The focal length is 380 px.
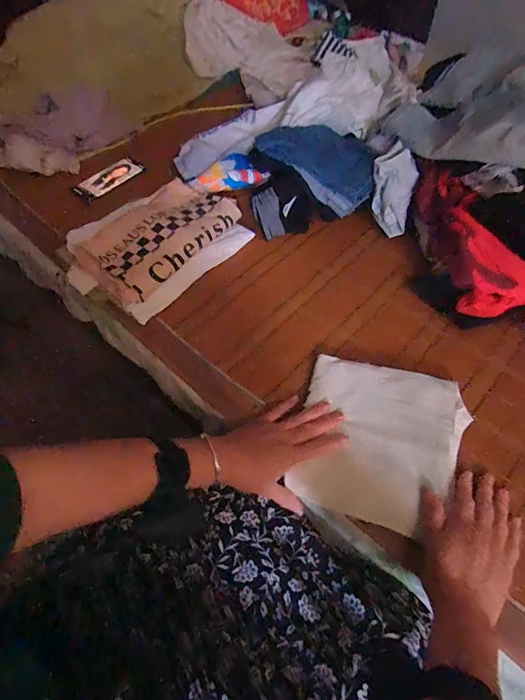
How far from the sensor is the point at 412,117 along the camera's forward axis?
709mm

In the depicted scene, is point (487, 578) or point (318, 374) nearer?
point (487, 578)

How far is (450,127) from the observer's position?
2.176 feet

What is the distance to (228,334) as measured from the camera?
62.1 cm

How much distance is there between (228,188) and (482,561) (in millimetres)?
740

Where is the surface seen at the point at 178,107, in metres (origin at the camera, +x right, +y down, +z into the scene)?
(-0.232, -0.674, 1.053)

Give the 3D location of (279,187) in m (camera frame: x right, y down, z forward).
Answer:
(0.032, -0.312, 0.730)

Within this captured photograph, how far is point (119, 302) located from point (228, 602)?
18.58 inches

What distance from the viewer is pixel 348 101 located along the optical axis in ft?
2.555

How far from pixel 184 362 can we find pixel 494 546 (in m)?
0.466

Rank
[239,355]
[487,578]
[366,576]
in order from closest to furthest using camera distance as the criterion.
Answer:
[487,578]
[366,576]
[239,355]

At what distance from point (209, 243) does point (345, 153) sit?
1.034 ft

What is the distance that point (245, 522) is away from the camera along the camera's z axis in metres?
0.464

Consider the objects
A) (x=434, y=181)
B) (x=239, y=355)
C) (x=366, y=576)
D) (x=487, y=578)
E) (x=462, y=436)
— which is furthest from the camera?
(x=434, y=181)

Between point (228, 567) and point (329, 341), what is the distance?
0.349 metres

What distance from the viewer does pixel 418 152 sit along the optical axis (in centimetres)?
67.4

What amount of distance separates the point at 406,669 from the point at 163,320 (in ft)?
1.754

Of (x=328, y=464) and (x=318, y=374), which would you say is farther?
(x=318, y=374)

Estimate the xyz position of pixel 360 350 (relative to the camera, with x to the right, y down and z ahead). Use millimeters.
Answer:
(157, 0, 606)

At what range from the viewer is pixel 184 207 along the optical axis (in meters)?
0.727

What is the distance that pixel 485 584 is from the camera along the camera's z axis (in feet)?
1.267

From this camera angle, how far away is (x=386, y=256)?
27.62 inches

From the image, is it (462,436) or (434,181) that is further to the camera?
(434,181)
